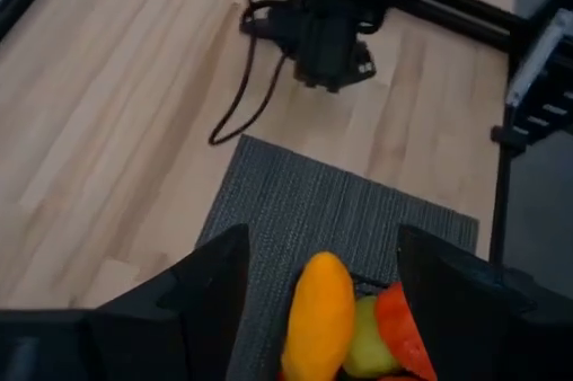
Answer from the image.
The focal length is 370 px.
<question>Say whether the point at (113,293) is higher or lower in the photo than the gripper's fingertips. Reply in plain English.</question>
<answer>In the photo, the point at (113,293) appears lower than the gripper's fingertips.</answer>
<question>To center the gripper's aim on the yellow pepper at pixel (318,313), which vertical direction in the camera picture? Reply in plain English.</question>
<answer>Nudge it down.</answer>
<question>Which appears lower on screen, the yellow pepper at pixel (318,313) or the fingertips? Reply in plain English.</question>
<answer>The yellow pepper at pixel (318,313) is lower in the image.</answer>
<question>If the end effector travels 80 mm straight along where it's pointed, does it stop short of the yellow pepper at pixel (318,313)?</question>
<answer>yes</answer>
